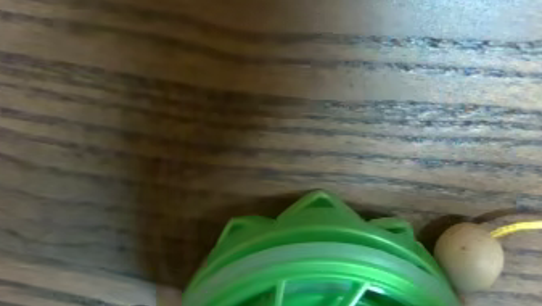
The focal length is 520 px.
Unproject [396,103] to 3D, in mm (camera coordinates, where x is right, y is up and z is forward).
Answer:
(22, 9, 91)

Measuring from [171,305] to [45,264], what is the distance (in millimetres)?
26

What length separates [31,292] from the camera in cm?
10.8

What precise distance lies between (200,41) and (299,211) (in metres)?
0.04

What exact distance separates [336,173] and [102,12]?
1.93 inches

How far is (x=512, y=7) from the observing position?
0.275 feet

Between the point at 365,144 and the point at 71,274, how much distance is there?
2.48 inches

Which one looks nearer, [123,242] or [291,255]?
[291,255]

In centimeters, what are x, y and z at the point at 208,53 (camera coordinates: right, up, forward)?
(-1.1, 1.7, 9.0)

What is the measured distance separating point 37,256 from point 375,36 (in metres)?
0.08

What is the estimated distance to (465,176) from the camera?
3.69 inches

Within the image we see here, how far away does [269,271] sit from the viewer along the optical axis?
0.264 ft

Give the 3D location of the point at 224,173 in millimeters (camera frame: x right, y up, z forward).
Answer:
(-8, -4, 97)

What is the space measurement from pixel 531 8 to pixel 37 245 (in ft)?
0.33

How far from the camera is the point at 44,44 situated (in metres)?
0.09

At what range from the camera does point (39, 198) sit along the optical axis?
0.333 ft

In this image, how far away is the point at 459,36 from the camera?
0.09 m

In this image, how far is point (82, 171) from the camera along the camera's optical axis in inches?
3.90

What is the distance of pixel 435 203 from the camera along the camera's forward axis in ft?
0.32
